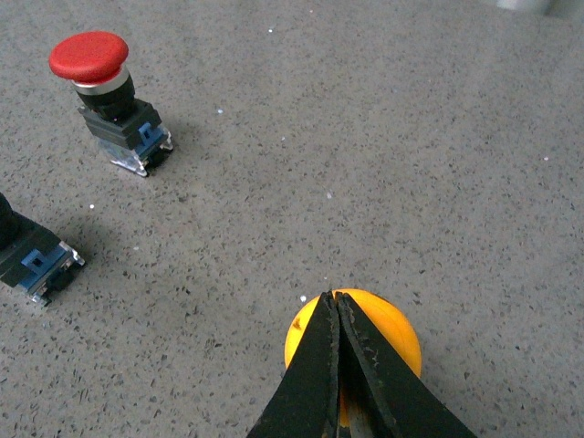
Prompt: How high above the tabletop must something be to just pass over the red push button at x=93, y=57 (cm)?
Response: 7.6 centimetres

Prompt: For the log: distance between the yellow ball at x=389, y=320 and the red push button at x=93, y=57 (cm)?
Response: 18.3 centimetres

